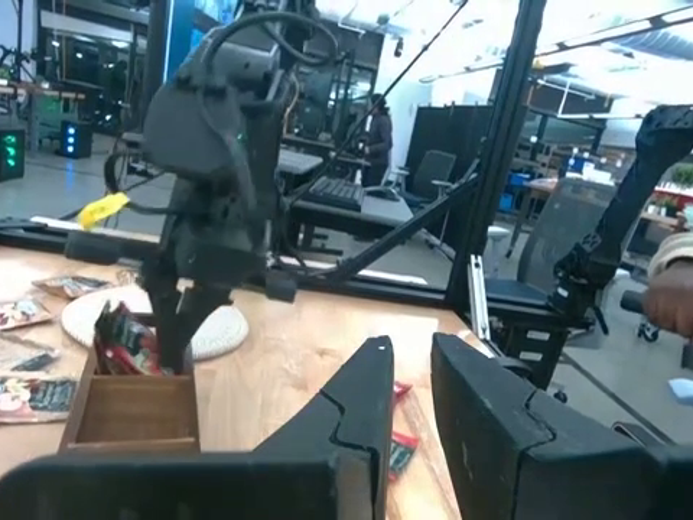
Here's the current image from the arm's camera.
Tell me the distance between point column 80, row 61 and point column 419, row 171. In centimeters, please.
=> 350.6 centimetres
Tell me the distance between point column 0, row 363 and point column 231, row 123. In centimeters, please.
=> 30.4 centimetres
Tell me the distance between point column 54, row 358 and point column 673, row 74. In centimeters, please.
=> 568.1 centimetres
